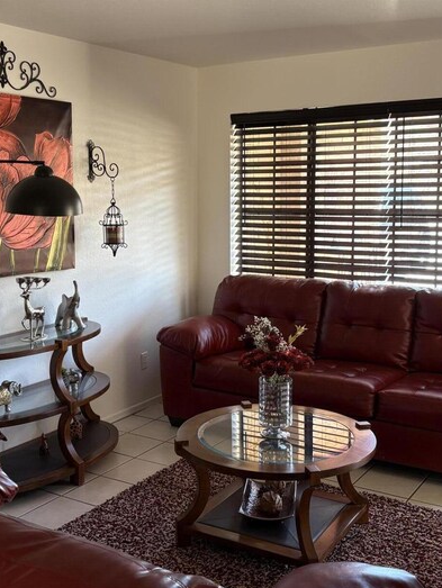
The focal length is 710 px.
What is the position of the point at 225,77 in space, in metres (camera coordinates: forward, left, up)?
(5.43, -0.03, 1.68)

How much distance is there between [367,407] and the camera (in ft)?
13.4

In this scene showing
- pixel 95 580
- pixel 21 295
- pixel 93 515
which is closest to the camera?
pixel 95 580

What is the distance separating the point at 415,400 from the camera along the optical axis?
3.97m

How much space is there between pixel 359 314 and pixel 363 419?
2.77 feet

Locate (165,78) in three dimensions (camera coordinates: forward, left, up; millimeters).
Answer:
(5205, 410, 1606)

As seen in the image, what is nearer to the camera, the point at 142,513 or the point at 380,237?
the point at 142,513

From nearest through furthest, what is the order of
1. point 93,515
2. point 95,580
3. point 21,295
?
point 95,580
point 93,515
point 21,295

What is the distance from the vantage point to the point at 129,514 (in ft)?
11.6

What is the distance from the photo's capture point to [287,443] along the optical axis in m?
3.25

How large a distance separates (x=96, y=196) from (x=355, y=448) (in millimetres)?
2450

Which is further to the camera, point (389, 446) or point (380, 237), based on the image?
point (380, 237)

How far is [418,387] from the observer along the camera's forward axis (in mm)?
4109

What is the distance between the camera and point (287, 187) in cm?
537

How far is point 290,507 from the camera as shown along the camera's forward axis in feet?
11.0

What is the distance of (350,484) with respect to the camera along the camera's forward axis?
3.41 metres

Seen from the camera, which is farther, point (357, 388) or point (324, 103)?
point (324, 103)

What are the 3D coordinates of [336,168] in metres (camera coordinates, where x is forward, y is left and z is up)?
(5.12, -0.83, 0.91)

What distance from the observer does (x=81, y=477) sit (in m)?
3.88

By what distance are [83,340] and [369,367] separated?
179 cm

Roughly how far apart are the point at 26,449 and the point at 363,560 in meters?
2.03

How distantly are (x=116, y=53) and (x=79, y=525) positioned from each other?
3009 mm

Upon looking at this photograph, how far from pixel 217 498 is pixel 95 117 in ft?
8.32
